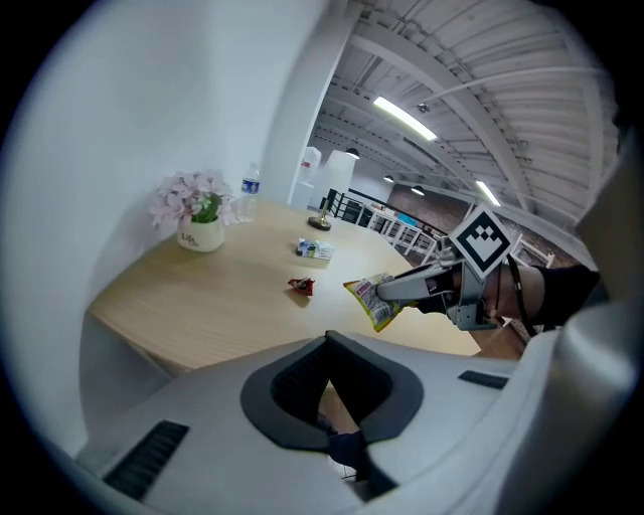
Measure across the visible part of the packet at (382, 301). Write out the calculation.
Actual span ≈ 7.3 cm
Edge pixels: (363, 278), (394, 316)
Apparent span = √((394 - 363)² + (316 - 278)²) = 49 px
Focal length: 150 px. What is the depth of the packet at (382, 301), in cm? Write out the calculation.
Depth = focal length × actual span / apparent span = 150 × 7.3 / 49 = 22.3 cm
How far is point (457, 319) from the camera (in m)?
0.15
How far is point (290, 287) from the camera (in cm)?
34.2
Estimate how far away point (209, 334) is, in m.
0.18
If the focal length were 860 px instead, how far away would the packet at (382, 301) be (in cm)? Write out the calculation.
Depth = focal length × actual span / apparent span = 860 × 7.3 / 49 = 128.1 cm
